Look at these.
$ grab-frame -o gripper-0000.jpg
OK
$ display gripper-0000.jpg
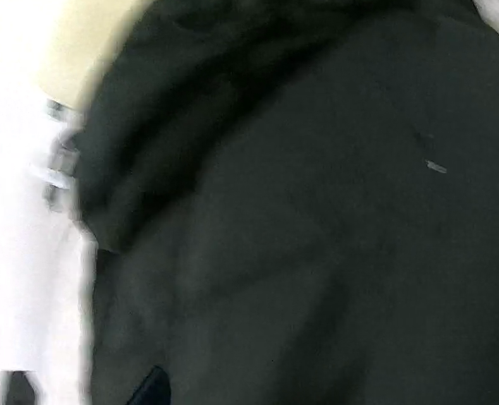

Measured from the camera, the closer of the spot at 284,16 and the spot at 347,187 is the spot at 347,187.
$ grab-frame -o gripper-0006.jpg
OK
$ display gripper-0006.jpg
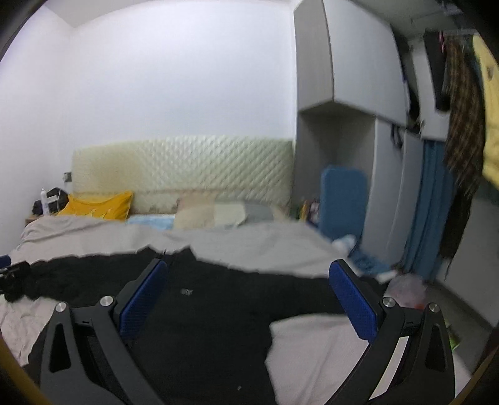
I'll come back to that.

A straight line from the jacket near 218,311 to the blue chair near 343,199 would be 0.898 m long.
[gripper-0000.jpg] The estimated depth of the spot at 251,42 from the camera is 0.272 m.
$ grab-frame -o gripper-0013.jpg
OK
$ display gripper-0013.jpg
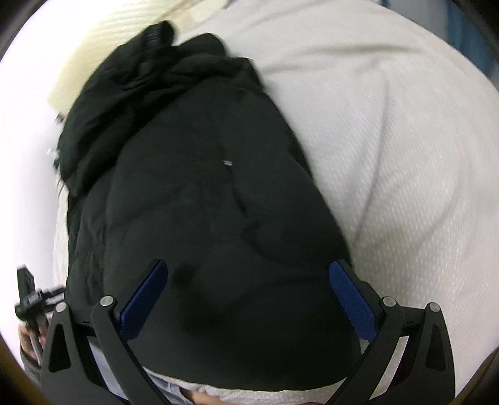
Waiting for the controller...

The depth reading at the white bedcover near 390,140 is 0.127 m.
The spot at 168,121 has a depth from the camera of 0.204 m.
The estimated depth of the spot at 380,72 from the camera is 0.142 m.
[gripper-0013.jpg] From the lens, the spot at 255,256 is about 0.123 m away.
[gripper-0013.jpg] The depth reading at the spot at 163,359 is 0.092 m.
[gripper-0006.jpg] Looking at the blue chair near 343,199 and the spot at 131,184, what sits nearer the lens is the blue chair near 343,199.
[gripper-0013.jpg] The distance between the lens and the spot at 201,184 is 0.157 m.
